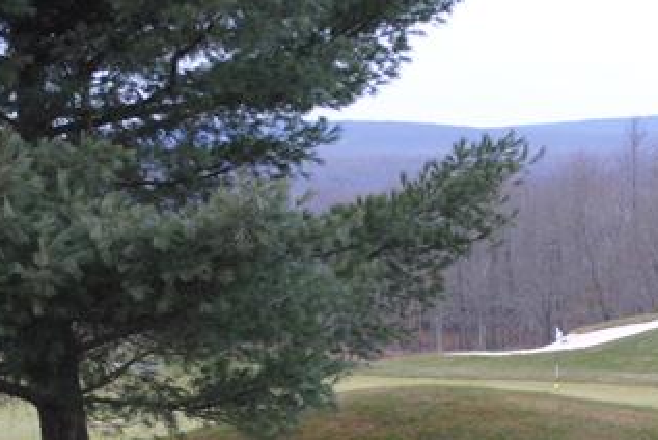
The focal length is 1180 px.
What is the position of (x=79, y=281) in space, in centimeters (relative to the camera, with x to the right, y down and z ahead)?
(-158, 40, 772)

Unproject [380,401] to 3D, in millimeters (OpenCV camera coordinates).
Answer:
(617, 2168, 14001)

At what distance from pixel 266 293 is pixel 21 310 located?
5.16ft

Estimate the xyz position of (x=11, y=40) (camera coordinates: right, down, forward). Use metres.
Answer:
(-2.46, -1.38, 9.66)

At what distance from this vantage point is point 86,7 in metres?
9.72

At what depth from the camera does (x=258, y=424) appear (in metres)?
9.16

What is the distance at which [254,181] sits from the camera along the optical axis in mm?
7707

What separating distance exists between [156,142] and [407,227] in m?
2.28

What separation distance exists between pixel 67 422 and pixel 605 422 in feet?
20.3

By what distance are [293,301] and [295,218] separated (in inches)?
25.4

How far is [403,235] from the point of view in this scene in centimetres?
950

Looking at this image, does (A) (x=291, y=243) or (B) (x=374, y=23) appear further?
(B) (x=374, y=23)

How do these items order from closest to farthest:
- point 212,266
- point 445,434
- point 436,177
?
point 212,266
point 436,177
point 445,434

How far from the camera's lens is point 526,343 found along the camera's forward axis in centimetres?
6746

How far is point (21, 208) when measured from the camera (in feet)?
25.1

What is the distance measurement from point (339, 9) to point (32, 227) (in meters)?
3.98

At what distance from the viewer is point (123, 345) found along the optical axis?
10088mm

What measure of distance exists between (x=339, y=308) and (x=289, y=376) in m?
0.69

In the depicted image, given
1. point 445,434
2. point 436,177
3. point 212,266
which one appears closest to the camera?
point 212,266

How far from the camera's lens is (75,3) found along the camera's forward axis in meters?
9.71

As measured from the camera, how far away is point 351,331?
978 cm

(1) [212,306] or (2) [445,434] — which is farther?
(2) [445,434]
